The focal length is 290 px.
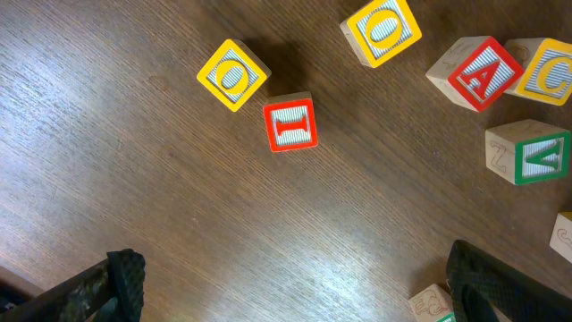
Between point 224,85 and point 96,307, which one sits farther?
point 224,85

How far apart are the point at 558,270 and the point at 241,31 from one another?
311mm

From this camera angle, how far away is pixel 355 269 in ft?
0.82

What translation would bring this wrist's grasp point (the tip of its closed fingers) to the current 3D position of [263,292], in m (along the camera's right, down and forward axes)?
(-0.020, 0.086, 0.169)

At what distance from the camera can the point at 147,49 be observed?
19.2 cm

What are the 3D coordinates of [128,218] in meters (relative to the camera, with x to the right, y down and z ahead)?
(-0.133, 0.048, 0.243)

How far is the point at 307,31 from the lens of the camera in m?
0.18

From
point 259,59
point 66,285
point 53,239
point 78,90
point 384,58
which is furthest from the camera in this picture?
point 53,239

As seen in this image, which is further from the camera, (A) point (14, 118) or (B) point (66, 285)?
(A) point (14, 118)

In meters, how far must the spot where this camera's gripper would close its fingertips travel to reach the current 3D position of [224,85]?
0.11

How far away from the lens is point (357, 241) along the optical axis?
0.783 ft

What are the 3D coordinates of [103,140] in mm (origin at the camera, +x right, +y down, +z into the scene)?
(-139, -16, 218)

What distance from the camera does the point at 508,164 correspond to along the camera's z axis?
182 millimetres

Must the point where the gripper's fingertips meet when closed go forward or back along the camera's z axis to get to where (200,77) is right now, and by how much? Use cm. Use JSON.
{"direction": "forward", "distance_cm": 7.2}

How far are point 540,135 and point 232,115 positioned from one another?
193 mm

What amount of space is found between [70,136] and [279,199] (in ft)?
0.55

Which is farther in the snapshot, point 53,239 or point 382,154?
point 53,239

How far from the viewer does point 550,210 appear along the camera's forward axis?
0.718 ft

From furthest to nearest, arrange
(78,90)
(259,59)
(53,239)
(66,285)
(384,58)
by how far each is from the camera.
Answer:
(53,239) > (78,90) > (259,59) > (384,58) > (66,285)

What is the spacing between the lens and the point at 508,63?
15.5 centimetres

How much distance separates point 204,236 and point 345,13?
0.20 m

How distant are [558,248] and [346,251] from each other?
0.528ft

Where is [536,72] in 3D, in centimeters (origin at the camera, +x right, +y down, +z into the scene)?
(13.7, -4.9, 15.7)

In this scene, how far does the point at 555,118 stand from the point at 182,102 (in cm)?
25.5

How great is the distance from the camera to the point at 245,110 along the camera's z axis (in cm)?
20.4

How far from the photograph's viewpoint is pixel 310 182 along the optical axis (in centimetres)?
22.1

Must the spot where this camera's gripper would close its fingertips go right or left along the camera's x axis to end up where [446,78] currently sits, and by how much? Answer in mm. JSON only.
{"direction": "right", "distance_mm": 91}
